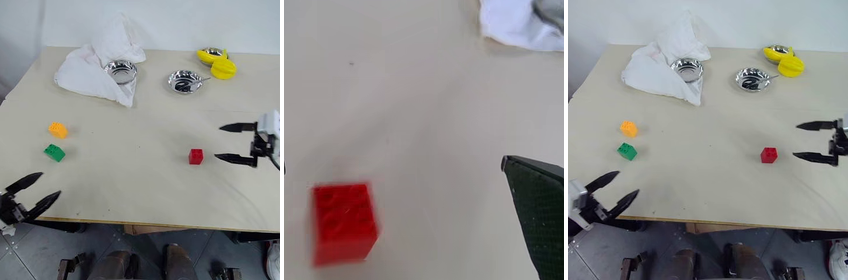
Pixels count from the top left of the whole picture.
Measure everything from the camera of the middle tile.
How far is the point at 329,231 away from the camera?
6.11 inches

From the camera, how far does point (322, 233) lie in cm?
15.4

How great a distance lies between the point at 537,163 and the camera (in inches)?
3.71

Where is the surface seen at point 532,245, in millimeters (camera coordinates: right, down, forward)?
(29, 28, 90)

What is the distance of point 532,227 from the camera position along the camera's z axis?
0.090 m

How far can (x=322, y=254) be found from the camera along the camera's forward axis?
0.167 metres

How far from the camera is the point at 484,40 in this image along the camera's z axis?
40.2cm

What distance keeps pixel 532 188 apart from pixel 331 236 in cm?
10.4

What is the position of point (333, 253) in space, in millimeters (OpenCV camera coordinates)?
(-48, 61, 169)

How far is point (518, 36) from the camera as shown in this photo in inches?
16.63

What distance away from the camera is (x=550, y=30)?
0.442 m
